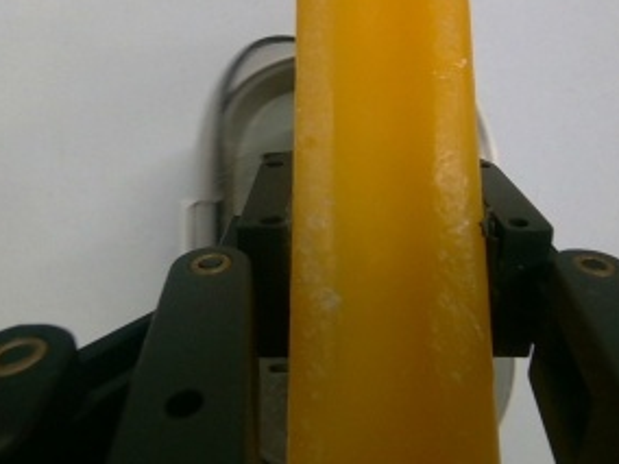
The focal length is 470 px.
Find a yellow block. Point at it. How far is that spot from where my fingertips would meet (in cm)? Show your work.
Where the fingertips would meet: at (365, 182), depth ≈ 10.8 cm
Yellow block: at (391, 340), depth ≈ 7.6 cm
Ahead = object depth − fingertip depth = 7.6 − 10.8 = -3.2 cm
Right of the fingertips ≈ 0.3 cm
Down from the fingertips ≈ 2.7 cm
Total distance = √(ahead² + right² + down²) = √((-3.2)² + 0.3² + 2.7²) = 4.2 cm
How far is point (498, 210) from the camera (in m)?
0.084
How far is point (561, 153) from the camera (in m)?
0.204
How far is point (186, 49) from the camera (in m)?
0.186
